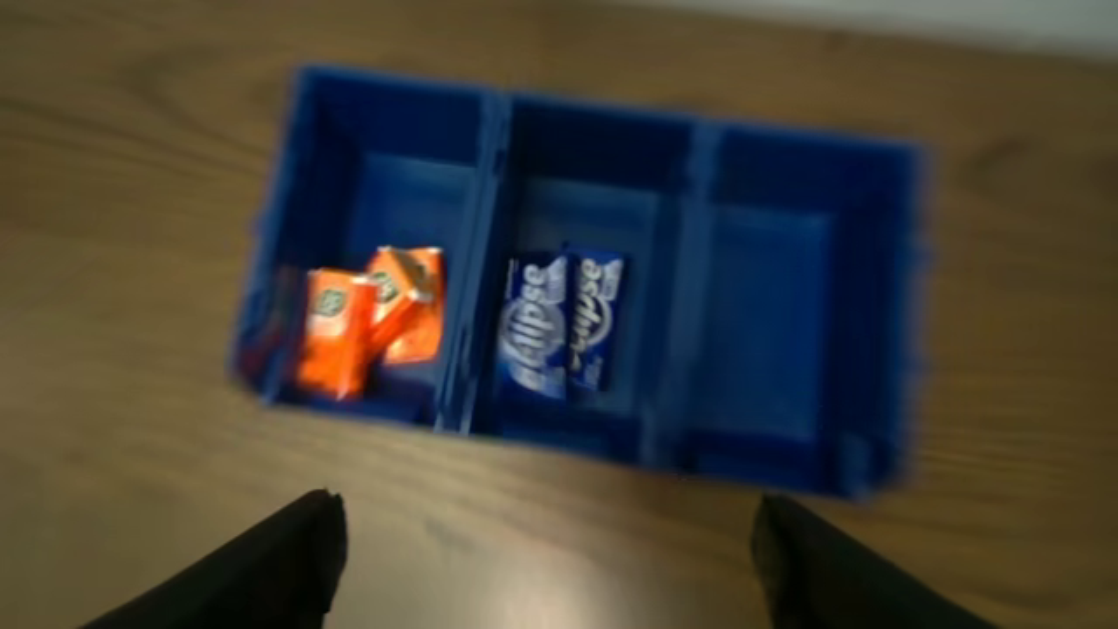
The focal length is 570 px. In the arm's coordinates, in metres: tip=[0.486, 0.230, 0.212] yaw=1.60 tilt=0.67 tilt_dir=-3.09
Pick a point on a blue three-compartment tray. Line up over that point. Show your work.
Blue three-compartment tray: at (755, 215)
Spot straight below the gripper: (565, 445)
Offset right in the picture ≈ 0.109 m
Offset up in the picture ≈ 0.134 m
Picture right, in the arm's axes = (cos(yaw), sin(yaw)) = (cos(1.60), sin(1.60)) = (-0.029, 1.000)
Picture up, in the arm's axes = (-sin(yaw), cos(yaw)) = (-1.000, -0.029)
Move = offset right × picture right + offset up × picture up = 0.109 × (-0.029, 1.000) + 0.134 × (-1.000, -0.029) = (-0.137, 0.105) m
Target = tip + move = (0.486, 0.230) + (-0.137, 0.105) = (0.349, 0.335) m
Length of the move = √((-0.137)² + 0.105²) = 0.173 m
Lined up already (within 0.02 m)? 0.173 ≥ 0.02, so no
